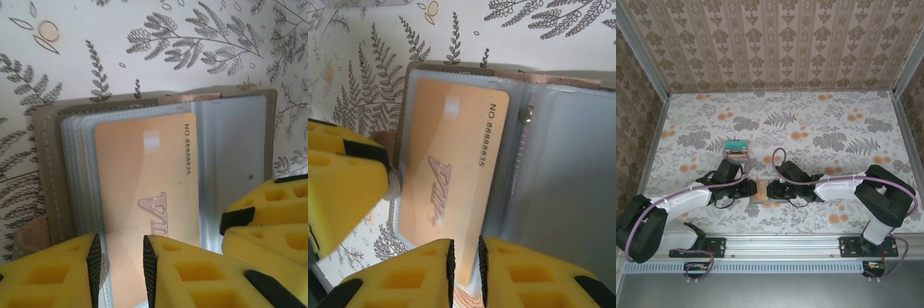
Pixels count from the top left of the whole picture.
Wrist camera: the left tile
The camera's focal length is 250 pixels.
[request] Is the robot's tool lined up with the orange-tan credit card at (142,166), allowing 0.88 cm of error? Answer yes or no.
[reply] No.
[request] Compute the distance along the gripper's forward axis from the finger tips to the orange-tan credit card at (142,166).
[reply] 26 mm in the pointing direction.
